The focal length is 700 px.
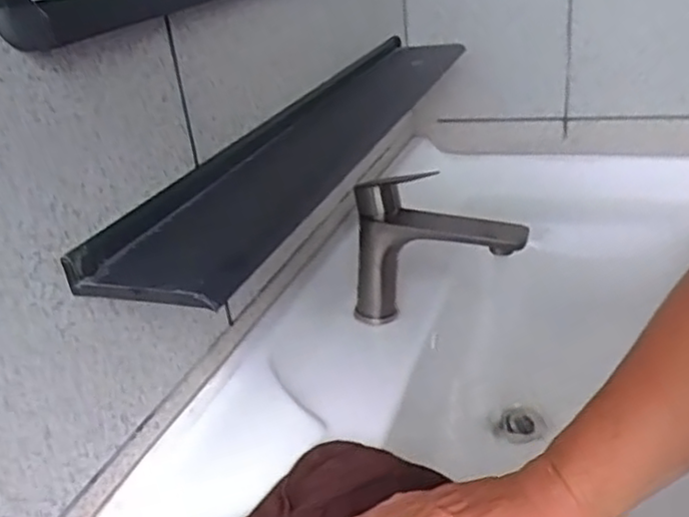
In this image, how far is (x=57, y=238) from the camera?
1.290 ft

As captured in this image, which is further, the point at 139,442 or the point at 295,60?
the point at 295,60

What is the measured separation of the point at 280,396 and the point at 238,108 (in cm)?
24.7

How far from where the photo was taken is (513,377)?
84.0cm

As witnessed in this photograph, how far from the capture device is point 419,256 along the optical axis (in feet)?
2.924

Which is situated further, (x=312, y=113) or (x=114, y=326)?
(x=312, y=113)

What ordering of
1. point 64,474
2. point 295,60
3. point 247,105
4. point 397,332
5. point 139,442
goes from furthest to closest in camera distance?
point 397,332 → point 295,60 → point 247,105 → point 139,442 → point 64,474

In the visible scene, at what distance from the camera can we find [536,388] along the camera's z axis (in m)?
0.842

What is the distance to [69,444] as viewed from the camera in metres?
0.417

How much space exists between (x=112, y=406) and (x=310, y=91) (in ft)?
1.289

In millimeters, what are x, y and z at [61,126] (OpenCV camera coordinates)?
(-161, -75, 391)

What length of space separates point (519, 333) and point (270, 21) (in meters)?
0.464

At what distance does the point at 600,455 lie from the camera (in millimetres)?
398

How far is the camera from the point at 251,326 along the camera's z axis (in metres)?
0.623

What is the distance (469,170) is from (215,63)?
574 mm

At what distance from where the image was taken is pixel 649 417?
0.391 meters

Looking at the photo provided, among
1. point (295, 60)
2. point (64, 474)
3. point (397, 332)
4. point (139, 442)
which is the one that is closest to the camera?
point (64, 474)

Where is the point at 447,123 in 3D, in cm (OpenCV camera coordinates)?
(15.4, -20.3, 105.7)

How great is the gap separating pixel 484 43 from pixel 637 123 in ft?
0.774

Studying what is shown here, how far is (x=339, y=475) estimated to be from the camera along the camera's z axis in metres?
0.541

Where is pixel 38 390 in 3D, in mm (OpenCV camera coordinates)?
(-174, 75, 390)

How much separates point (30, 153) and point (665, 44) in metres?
0.831
